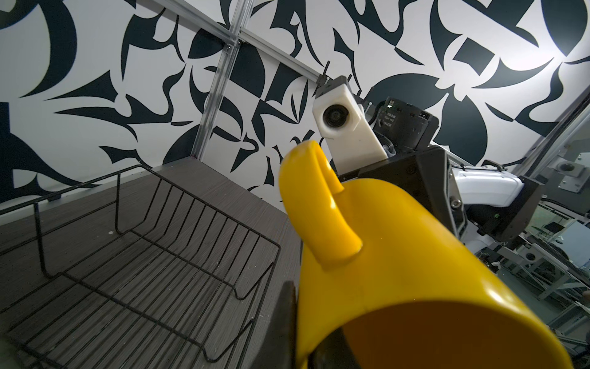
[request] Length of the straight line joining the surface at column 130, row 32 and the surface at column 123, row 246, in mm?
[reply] About 400 millimetres, straight-line.
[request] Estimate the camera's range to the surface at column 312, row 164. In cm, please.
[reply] Its depth is about 6.3 centimetres.
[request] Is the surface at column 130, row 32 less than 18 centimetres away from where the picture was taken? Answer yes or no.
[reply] no
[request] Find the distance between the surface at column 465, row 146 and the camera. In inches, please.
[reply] The camera is 26.0 inches from the surface at column 465, row 146.
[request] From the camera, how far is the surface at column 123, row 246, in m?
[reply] I'd estimate 0.397 metres.
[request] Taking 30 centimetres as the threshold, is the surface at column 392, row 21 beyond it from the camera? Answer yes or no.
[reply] yes
